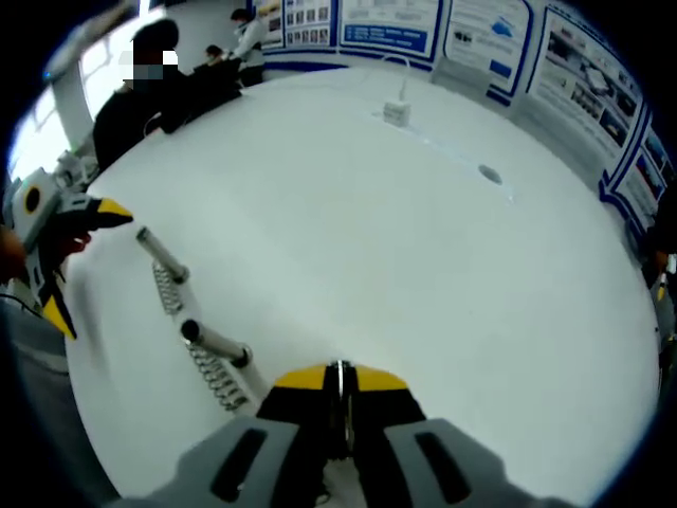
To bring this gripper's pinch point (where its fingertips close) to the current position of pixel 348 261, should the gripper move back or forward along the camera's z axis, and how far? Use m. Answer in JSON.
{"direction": "forward", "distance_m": 0.037}

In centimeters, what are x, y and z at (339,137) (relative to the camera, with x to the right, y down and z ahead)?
(-0.5, -16.6, 26.6)

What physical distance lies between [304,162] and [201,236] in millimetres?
135

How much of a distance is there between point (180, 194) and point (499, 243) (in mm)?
354

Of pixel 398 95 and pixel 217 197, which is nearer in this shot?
pixel 217 197

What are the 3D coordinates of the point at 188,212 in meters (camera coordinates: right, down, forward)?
(-0.160, -0.051, 0.188)

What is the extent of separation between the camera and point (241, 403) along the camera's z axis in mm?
104

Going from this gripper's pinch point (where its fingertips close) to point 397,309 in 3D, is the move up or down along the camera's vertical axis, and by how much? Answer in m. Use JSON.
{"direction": "up", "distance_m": 0.030}

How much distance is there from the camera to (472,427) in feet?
0.32

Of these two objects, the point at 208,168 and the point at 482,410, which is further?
the point at 208,168

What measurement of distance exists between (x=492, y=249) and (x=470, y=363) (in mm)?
111

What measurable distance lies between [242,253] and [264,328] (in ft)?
0.21

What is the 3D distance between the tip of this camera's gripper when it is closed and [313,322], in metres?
0.03

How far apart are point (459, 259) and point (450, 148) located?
209mm

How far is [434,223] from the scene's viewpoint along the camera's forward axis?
18.7 centimetres

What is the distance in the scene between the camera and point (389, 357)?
4.97 inches

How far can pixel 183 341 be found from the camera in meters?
0.12

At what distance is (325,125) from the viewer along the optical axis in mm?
289

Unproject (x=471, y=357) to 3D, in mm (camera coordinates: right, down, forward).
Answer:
(88, 66, 124)

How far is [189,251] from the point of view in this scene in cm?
16.2

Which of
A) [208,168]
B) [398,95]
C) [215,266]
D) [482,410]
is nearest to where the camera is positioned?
[482,410]

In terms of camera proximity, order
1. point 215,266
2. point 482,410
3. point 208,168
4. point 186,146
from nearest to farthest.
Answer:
1. point 482,410
2. point 215,266
3. point 208,168
4. point 186,146

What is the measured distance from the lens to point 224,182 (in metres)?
0.21

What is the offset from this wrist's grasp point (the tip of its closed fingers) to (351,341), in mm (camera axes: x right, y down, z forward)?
(2, -13, 6)

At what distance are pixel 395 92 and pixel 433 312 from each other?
1.815 feet

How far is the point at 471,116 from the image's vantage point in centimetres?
40.8

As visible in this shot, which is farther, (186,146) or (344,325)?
(186,146)
